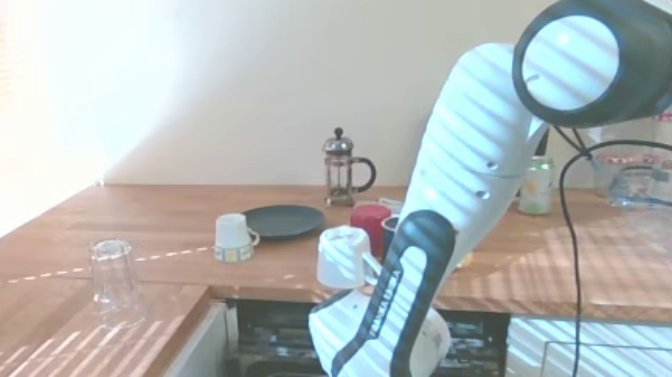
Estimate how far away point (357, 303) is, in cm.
79.4
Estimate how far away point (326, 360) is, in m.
0.81
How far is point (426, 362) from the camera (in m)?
0.71
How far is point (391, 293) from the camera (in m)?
0.65
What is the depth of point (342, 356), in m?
0.70
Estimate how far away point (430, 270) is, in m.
0.62
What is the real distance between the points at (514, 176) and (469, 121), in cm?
7.6
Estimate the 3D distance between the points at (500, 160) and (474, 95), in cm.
6.8
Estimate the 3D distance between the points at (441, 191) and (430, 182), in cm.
1.6
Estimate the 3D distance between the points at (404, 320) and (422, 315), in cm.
2.0
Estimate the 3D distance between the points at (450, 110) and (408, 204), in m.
0.10
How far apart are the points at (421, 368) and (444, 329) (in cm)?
8.5
